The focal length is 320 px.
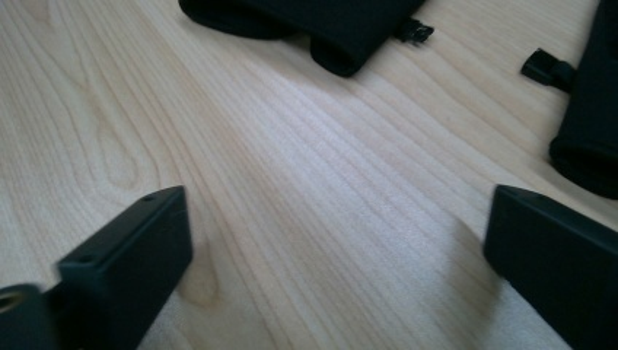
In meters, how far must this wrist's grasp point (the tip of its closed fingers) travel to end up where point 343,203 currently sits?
0.008

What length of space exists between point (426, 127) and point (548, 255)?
64 millimetres

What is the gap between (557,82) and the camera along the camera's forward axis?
0.13m

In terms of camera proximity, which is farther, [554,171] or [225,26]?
[225,26]

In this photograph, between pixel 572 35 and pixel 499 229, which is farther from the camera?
pixel 572 35

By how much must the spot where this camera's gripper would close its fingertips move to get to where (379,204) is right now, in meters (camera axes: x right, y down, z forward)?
(0.015, 0.003, -0.007)

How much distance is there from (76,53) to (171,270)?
12.3cm

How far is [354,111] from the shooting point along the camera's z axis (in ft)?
0.41

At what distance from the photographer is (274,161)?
0.371 feet

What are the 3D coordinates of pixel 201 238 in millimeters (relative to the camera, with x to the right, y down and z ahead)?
(-34, 20, 100)

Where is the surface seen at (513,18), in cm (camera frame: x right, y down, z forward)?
(9.8, -7.5, 15.0)

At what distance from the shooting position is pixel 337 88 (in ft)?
0.42

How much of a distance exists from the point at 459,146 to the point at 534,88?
0.154 feet

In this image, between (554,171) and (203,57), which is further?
(203,57)

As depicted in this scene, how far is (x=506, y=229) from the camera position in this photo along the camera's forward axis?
7.7 cm

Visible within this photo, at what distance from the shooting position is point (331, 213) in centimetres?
10.4

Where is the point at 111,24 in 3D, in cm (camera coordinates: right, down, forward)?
(-9.2, -7.1, 14.7)

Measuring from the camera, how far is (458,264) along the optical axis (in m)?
0.10

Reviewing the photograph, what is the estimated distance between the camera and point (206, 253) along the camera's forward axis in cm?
9.8

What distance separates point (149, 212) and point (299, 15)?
0.10 meters

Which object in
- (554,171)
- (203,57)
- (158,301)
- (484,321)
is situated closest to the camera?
(158,301)

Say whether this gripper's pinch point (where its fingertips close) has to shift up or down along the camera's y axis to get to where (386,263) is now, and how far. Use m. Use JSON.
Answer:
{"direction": "down", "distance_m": 0.020}

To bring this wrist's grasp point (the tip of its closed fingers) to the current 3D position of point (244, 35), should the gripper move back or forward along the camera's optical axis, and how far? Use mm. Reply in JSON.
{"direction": "forward", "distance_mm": 30}

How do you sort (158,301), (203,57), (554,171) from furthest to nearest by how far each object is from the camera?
(203,57) → (554,171) → (158,301)

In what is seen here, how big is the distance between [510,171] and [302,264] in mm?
80

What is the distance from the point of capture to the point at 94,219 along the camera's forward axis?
10.2 cm

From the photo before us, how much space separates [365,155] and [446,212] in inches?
1.31
